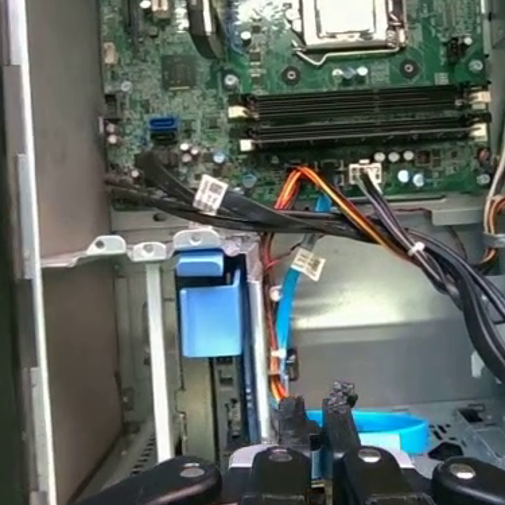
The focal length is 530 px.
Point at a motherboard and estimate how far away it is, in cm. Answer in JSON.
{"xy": [290, 23], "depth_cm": 33.9}
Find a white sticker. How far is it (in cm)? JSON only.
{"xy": [212, 190], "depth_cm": 26.7}
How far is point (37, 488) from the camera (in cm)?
18.8
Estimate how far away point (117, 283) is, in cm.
35.1
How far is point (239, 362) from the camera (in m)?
0.206
